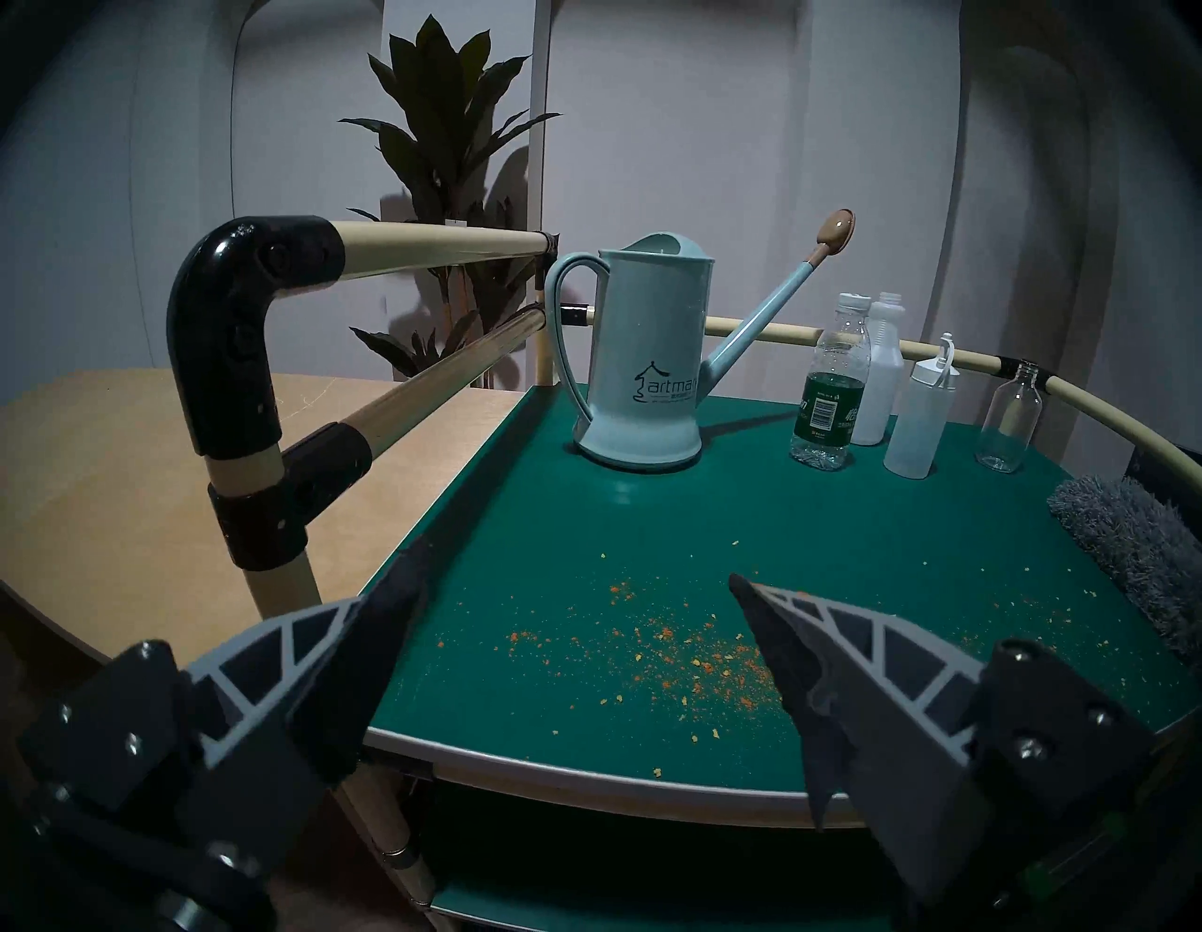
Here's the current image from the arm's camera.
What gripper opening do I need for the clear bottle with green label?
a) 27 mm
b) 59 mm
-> b
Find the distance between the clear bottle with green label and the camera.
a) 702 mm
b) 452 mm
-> b
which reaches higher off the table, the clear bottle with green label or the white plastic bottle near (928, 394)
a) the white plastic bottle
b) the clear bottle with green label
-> b
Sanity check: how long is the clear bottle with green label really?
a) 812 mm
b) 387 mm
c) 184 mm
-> c
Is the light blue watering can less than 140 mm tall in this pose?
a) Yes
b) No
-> b
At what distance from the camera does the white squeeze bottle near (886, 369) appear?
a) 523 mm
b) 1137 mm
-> a
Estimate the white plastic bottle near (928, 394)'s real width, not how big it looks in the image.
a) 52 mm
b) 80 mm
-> a
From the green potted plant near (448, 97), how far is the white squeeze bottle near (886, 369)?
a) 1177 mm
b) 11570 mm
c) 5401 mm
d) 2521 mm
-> a
